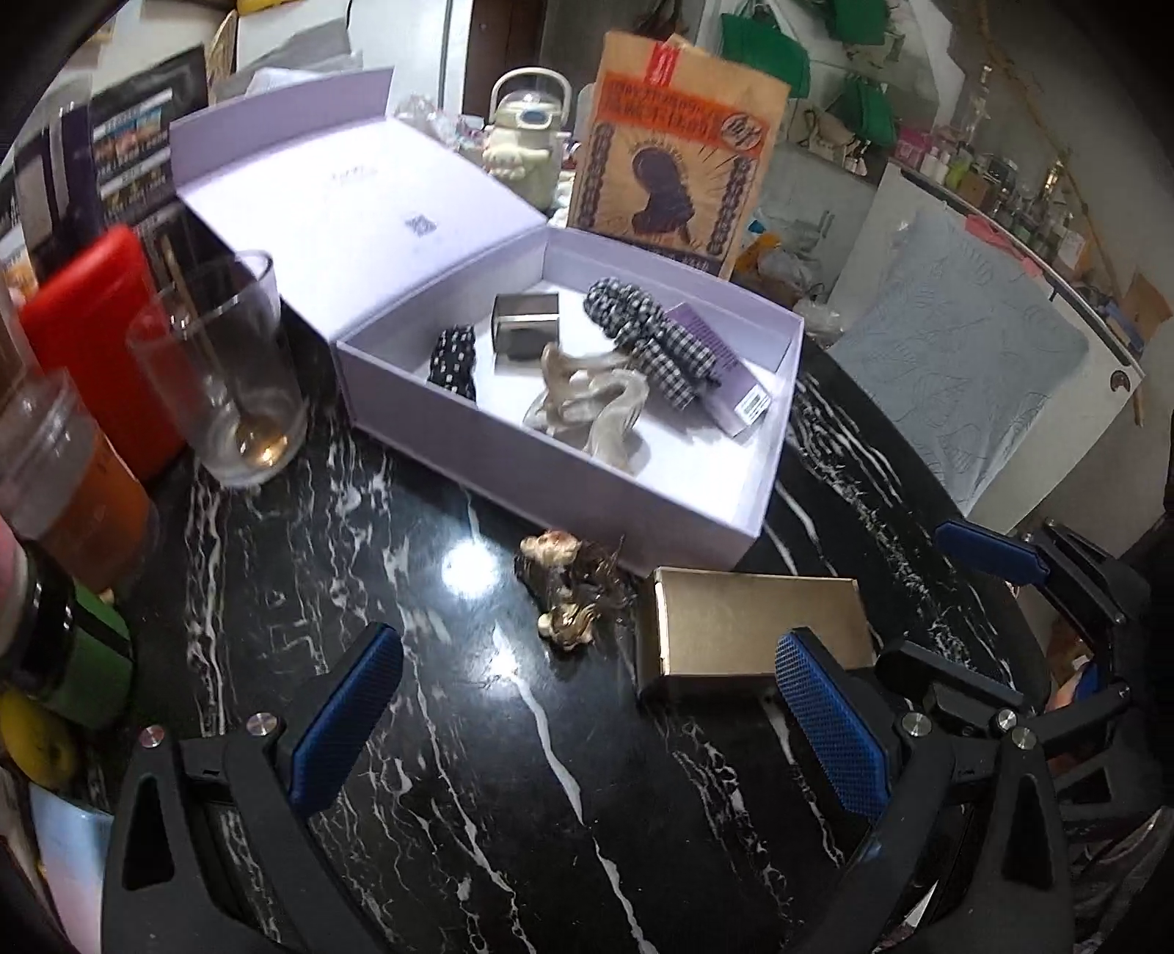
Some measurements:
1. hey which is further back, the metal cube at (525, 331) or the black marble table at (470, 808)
The metal cube lies farther out.
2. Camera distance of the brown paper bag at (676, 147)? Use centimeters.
About 27.3 cm.
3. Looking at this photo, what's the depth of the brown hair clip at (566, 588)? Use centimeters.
It's roughly 16.7 cm from the lens.
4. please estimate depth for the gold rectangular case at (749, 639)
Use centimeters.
15.5 cm.
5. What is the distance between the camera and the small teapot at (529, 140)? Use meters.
Depth: 0.391 m.
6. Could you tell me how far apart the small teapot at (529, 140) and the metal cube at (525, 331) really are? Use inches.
Estimated: 12.9 in.
